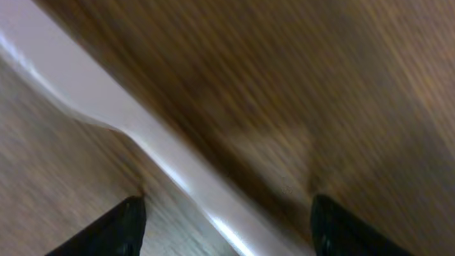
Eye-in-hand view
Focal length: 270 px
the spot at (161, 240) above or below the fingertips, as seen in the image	below
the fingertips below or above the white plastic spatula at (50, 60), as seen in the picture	below
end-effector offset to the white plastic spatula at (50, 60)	left 6 cm; up 5 cm; forward 2 cm
